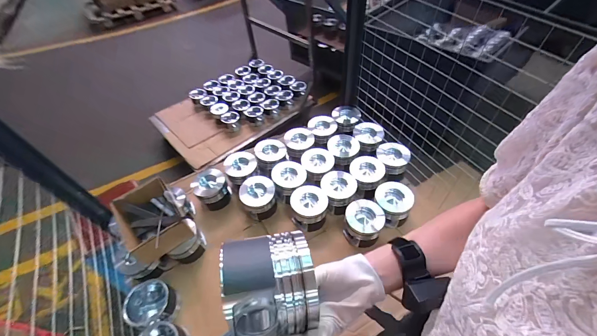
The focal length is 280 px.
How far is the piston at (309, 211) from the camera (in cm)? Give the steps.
Edge pixels: (309, 185), (309, 232)
Physical span ≈ 15.2 cm
Apparent span = 232 − 185 = 47 px
Depth = focal length × physical span / apparent span = 280 × 15.2 / 47 = 90.6 cm
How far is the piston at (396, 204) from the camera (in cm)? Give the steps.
Edge pixels: (394, 181), (394, 227)
Physical span ≈ 14.7 cm
Apparent span = 227 − 181 = 46 px
Depth = focal length × physical span / apparent span = 280 × 14.7 / 46 = 89.5 cm
